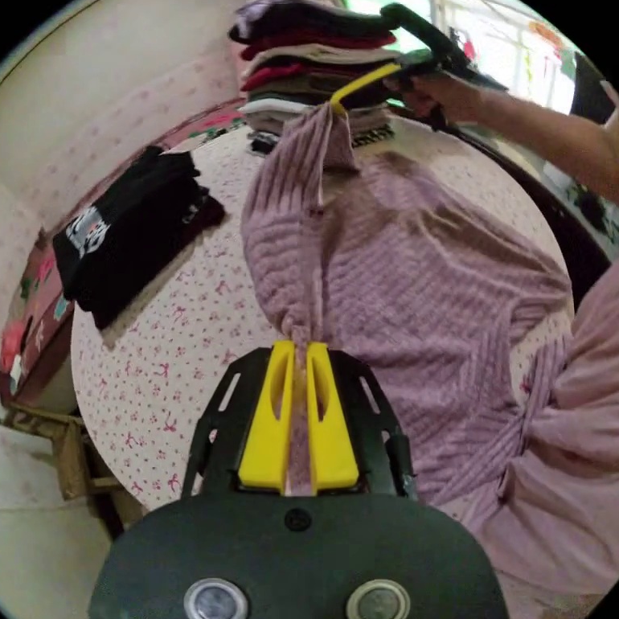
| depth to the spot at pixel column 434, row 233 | 34.9 centimeters |
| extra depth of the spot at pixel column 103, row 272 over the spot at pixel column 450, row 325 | 4.4 centimeters |
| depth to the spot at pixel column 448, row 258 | 32.1 centimeters |
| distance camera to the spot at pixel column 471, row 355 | 24.9 centimeters |
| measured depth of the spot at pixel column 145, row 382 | 30.6 centimeters |
